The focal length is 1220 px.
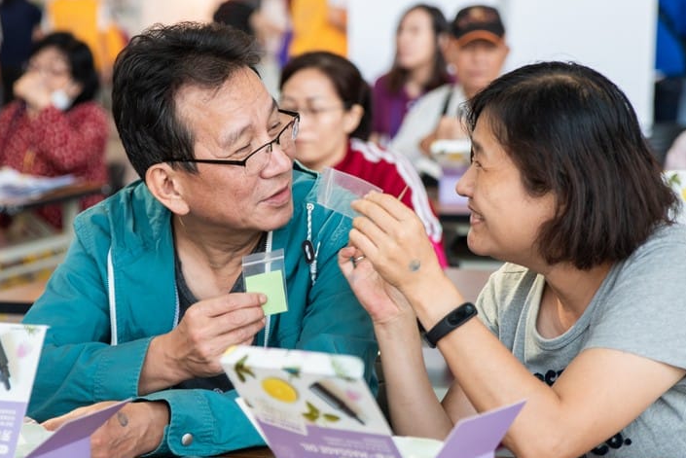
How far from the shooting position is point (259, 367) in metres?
1.34

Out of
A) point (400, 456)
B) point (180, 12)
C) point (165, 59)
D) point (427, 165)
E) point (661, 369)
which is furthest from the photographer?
point (180, 12)

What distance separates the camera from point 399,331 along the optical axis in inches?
71.7

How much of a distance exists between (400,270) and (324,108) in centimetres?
238

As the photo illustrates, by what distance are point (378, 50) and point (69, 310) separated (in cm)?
436

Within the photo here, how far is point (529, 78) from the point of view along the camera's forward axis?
5.90 ft

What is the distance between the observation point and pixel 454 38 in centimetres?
547

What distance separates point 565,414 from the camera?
1610mm

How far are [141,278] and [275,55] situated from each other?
6.74 meters

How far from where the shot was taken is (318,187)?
6.41ft

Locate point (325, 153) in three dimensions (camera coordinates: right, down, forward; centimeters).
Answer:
(-6, -25, 396)

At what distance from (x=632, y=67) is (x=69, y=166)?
2.62 metres

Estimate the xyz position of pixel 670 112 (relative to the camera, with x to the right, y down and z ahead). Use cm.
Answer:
(191, -68, 720)

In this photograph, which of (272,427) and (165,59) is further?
(165,59)

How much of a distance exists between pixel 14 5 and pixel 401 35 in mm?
5479

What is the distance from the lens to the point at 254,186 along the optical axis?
6.54 ft

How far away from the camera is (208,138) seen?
6.57 ft

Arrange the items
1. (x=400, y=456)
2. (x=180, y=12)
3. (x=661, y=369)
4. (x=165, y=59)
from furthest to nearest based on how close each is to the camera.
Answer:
1. (x=180, y=12)
2. (x=165, y=59)
3. (x=661, y=369)
4. (x=400, y=456)

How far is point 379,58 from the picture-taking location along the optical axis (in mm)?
6248

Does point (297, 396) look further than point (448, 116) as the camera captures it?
No

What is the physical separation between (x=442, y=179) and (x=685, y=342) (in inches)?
113

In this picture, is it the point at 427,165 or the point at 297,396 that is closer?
the point at 297,396

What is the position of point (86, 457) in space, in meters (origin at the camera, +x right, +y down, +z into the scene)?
(-0.34, 0.30, 1.58)
